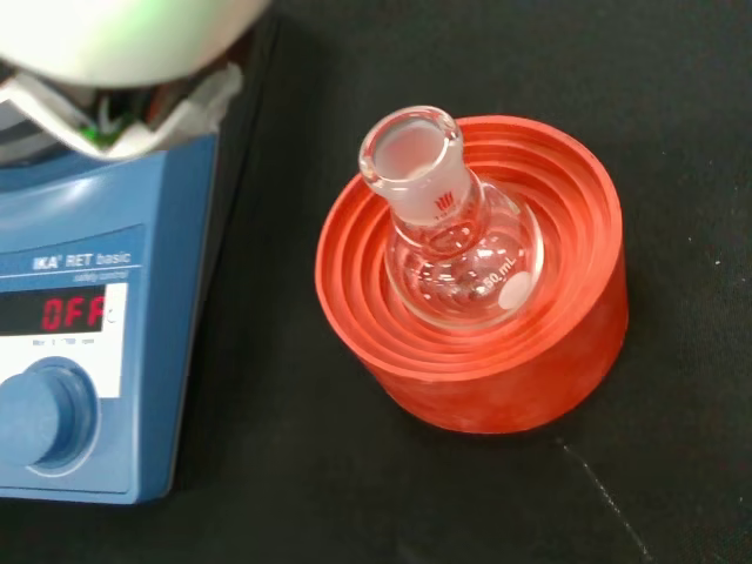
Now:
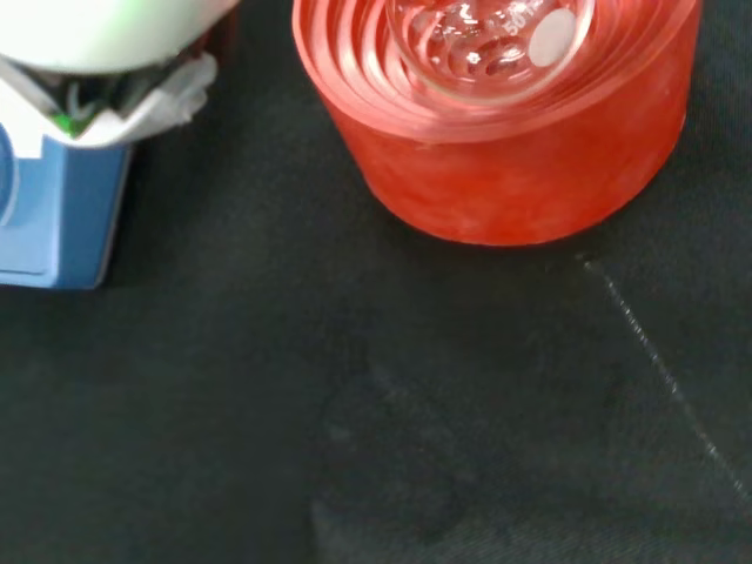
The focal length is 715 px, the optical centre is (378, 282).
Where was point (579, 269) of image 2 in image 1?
[560, 452]
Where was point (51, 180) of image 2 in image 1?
[129, 414]
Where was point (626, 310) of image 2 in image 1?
[600, 486]
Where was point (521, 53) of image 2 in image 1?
[493, 303]
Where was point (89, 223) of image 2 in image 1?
[160, 443]
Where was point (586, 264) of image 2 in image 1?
[565, 448]
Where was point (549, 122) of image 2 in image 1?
[518, 363]
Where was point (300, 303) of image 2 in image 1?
[336, 494]
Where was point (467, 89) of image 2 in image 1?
[454, 325]
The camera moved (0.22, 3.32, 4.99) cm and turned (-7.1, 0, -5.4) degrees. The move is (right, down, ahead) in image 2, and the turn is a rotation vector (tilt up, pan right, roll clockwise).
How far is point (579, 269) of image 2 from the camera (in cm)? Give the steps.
Match in image 1: (560, 452)
Lens distortion: small
Without the rotation = (560, 452) rotated by (7.1, 0, 5.4) degrees = (544, 377)
Shift in y = 377 − 269 = 108 px
Pixels from centre = 377 − 282 = 95 px
Depth = (focal length × move down − pixels from centre × move ahead) ÷ shift = (715 × 3.32 − 95 × 4.99) ÷ 108 = (2373.8 − 474.05) ÷ 108 = 1899.75 ÷ 108 = 17.6 cm
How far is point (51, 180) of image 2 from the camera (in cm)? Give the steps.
Match in image 1: (129, 414)
Lens distortion: small
Without the rotation = (129, 414) rotated by (7.1, 0, 5.4) degrees = (125, 301)
Shift in y = 301 − 180 = 121 px
Pixels from centre = 301 − 282 = 19 px
Depth = (focal length × move down − pixels from centre × move ahead) ÷ shift = (715 × 3.32 − 19 × 4.99) ÷ 121 = (2373.8 − 94.81) ÷ 121 = 2278.99 ÷ 121 = 18.8 cm
